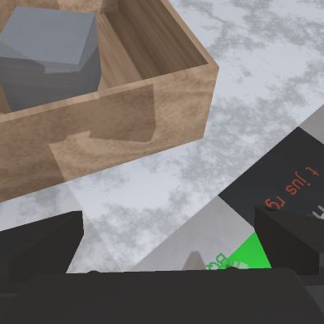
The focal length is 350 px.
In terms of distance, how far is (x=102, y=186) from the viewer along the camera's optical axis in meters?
0.246

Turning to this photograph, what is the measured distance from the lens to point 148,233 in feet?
0.746

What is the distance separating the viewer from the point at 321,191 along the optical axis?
0.827 feet

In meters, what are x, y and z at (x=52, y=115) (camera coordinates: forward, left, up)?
(0.193, 0.060, 0.026)

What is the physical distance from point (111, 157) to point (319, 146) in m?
0.164

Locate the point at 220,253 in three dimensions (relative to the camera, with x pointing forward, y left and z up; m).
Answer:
(0.221, -0.037, -0.058)

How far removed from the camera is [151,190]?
24.6 cm

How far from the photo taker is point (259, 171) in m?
0.260

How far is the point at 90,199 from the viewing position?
24.0 centimetres

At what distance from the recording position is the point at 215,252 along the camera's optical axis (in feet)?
0.728

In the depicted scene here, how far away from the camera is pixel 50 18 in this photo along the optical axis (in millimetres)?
254

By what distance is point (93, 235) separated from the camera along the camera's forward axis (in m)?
0.225

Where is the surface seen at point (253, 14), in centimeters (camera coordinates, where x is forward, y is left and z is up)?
(38.1, -10.0, 16.2)
